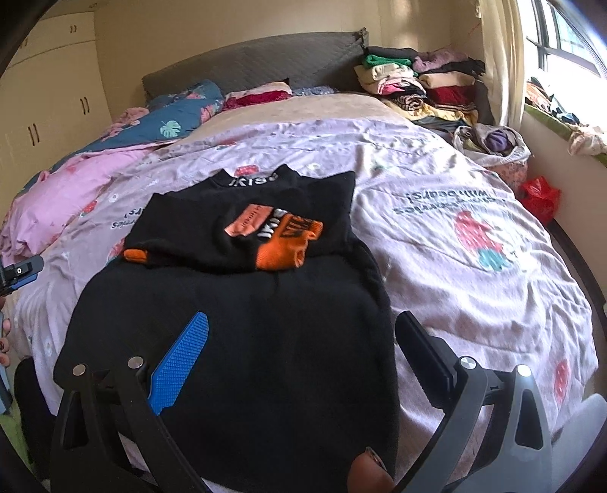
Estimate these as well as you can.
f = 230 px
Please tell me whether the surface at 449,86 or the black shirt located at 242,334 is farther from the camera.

the surface at 449,86

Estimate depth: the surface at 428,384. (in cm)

~6.9 cm

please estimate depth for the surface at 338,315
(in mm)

~194 mm

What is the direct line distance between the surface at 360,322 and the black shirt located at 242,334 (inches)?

~4.1 in

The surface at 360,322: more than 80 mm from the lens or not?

yes

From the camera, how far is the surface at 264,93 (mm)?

~1440 mm

